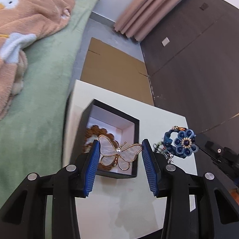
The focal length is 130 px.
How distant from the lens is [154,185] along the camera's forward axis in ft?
0.247

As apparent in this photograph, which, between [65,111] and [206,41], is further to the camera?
[206,41]

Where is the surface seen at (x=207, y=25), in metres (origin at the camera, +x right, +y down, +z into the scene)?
(0.774, -0.794, 0.749)

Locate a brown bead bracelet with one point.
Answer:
(91, 134)

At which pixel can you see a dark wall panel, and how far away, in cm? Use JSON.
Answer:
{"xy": [217, 68], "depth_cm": 69.7}

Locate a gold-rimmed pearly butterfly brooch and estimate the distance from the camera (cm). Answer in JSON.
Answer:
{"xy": [120, 154], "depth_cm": 12.8}

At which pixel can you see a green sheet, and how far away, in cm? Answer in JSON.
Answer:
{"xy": [11, 122], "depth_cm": 18.0}

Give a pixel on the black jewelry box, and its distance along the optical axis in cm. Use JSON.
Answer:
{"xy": [136, 129], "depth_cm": 26.7}

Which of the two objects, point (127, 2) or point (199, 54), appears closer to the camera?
point (199, 54)

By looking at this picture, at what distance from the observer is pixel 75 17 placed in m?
0.404

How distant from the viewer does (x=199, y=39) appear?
832 mm

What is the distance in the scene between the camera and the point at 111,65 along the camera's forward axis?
1.117 meters

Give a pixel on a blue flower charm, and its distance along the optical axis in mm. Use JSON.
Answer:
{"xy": [185, 143], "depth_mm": 166}

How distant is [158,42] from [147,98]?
28.63 inches

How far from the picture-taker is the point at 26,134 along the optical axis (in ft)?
0.626

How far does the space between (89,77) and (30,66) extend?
71.6 cm

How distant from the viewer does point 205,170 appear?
26.12 inches

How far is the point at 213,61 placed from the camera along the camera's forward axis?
725 mm

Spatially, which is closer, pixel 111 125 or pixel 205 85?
pixel 111 125

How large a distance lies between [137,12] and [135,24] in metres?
0.169

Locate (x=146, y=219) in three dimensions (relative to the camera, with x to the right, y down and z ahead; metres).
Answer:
(0.062, 0.234, 0.243)

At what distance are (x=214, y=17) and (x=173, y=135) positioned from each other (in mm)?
1167

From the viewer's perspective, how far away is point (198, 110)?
0.809m
